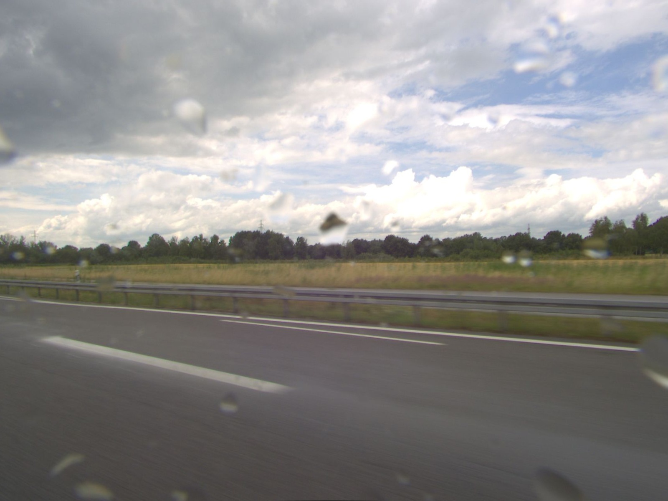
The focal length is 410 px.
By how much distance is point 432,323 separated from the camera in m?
10.4

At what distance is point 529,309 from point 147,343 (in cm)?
799

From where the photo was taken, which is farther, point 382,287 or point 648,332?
point 382,287

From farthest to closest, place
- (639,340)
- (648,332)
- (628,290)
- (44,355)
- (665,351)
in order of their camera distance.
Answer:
(628,290)
(648,332)
(639,340)
(665,351)
(44,355)

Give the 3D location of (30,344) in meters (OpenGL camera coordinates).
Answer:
(-5.76, -1.71, -7.67)

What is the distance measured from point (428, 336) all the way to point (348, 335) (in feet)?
5.49

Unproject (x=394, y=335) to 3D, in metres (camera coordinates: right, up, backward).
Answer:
(1.27, -1.73, -8.64)

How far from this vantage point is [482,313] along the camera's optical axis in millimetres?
11249

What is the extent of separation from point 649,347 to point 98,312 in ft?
45.4

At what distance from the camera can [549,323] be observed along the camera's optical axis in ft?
33.0

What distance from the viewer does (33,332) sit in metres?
8.86

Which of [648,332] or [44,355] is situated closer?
[44,355]

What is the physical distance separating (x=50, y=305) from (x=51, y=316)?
3.85 meters

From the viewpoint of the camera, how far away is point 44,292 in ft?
69.8

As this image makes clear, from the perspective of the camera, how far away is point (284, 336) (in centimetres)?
847

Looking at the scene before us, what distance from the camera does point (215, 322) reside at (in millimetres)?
10455

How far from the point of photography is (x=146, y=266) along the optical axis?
58080mm

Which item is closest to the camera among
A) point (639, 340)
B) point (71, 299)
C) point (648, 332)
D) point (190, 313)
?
point (639, 340)

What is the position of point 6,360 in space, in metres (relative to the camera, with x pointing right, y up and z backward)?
(-5.18, -1.67, -6.38)

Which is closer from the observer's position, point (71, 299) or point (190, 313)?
point (190, 313)

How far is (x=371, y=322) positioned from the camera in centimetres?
1087

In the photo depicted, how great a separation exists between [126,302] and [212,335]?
9.83 meters

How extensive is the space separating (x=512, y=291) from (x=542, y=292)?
1186mm
